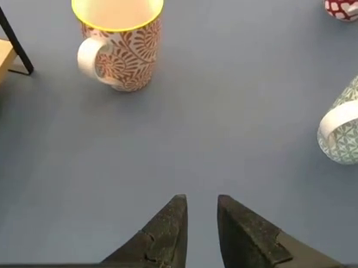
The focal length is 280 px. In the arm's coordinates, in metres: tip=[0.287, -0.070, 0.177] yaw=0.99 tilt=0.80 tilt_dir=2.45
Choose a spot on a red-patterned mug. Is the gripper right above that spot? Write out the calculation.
Red-patterned mug: at (118, 39)
Going straight down, the gripper lands at: (169, 257)
Offset right in the image: about -0.056 m
Offset up in the image: about 0.181 m
Image right, in the arm's axes = (cos(yaw), sin(yaw)) = (cos(0.99), sin(0.99)) = (0.549, 0.836)
Image up, in the arm's axes = (-sin(yaw), cos(yaw)) = (-0.836, 0.549)
Move = offset right * image right + offset up * image up = -0.056 * (0.549, 0.836) + 0.181 * (-0.836, 0.549) = (-0.182, 0.053) m
Target = tip + move = (0.287, -0.070) + (-0.182, 0.053) = (0.105, -0.017) m
Length of the move = sqrt((-0.182)^2 + 0.053^2) = 0.190 m
Lined up (within 0.02 m)? 0.190 >= 0.02, so no
